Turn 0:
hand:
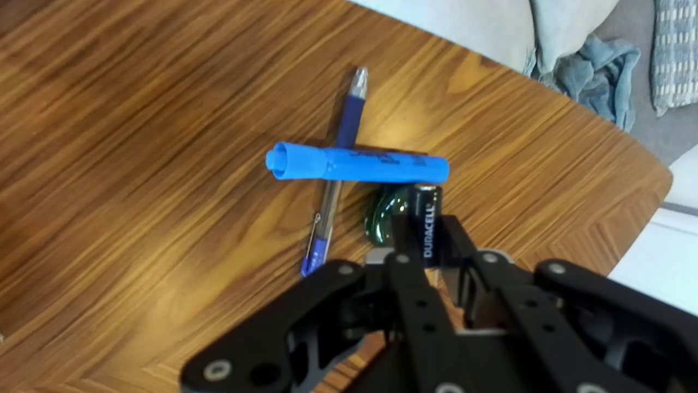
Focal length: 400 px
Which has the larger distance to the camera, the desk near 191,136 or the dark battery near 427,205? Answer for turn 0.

The desk, by depth.

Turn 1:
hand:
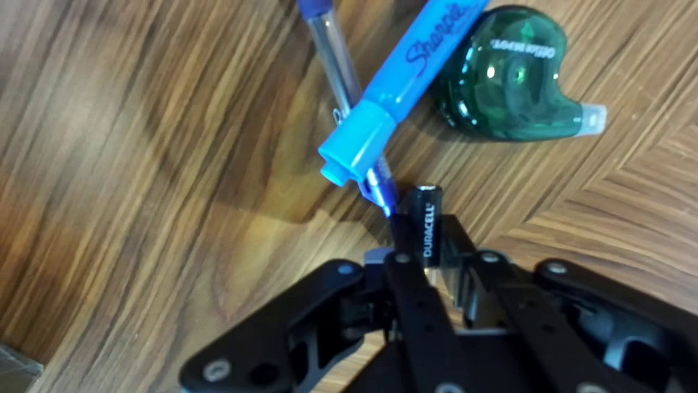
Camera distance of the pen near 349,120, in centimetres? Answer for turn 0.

Approximately 23.4 centimetres.

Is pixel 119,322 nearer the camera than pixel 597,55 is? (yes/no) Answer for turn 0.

Yes

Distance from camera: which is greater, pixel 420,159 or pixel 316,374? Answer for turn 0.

Pixel 420,159, by depth.

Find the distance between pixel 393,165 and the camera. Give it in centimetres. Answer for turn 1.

17.5 centimetres, roughly.

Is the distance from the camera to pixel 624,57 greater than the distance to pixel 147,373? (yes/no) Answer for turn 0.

Yes

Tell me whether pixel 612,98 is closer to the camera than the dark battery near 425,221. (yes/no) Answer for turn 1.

No

